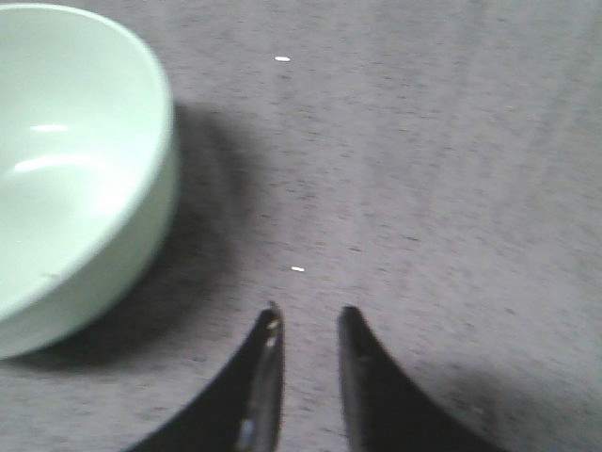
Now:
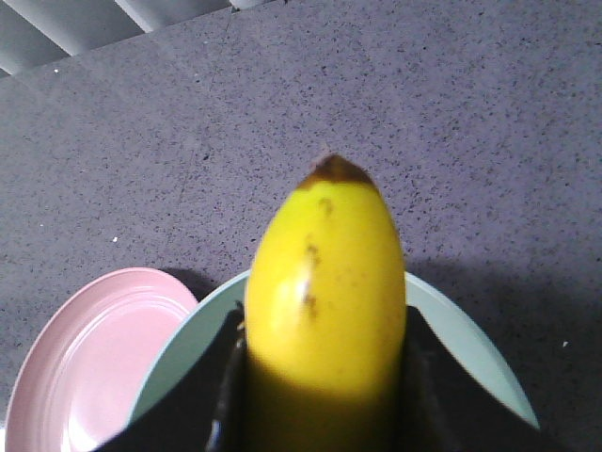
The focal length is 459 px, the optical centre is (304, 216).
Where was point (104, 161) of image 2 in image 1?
out of view
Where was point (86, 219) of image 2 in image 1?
out of view
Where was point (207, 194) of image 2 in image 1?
out of view
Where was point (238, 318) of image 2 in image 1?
on the gripper
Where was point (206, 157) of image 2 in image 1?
out of view
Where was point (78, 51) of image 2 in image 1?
out of view
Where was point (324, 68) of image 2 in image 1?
out of view
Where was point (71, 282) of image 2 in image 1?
out of view
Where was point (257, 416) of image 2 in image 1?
on the gripper
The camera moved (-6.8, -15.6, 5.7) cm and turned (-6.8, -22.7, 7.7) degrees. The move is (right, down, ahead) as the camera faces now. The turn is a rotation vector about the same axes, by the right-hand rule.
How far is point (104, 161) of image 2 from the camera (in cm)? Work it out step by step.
In image 1: out of view, so can't triangulate
Depth ≈ 52.5 cm
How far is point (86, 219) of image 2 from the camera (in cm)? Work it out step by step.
In image 1: out of view, so can't triangulate
Depth ≈ 49.2 cm
